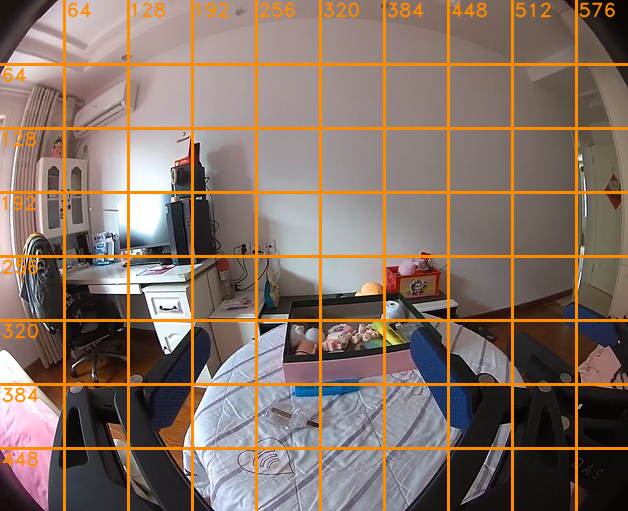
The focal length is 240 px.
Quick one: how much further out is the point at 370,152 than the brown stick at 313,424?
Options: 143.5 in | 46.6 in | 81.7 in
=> 46.6 in
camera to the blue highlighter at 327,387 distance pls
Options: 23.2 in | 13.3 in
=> 13.3 in
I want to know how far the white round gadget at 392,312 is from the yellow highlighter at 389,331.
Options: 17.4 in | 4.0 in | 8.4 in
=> 4.0 in
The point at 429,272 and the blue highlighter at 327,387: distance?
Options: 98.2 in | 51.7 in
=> 51.7 in
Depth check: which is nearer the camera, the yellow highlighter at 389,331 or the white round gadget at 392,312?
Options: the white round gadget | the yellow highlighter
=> the yellow highlighter
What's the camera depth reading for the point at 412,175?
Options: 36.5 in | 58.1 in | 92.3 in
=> 58.1 in
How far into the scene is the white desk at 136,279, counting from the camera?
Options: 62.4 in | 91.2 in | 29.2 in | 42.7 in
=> 42.7 in
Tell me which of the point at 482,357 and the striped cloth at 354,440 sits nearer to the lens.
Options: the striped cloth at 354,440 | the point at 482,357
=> the striped cloth at 354,440
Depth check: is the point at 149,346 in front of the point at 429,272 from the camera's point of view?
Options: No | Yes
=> No
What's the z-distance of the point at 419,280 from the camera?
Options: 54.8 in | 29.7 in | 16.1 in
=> 54.8 in
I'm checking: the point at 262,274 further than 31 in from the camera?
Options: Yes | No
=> Yes
